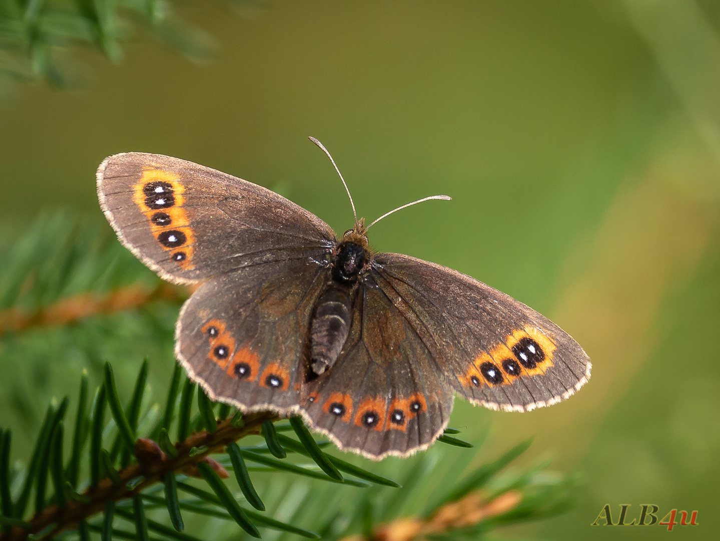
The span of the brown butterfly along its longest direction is 5 cm.
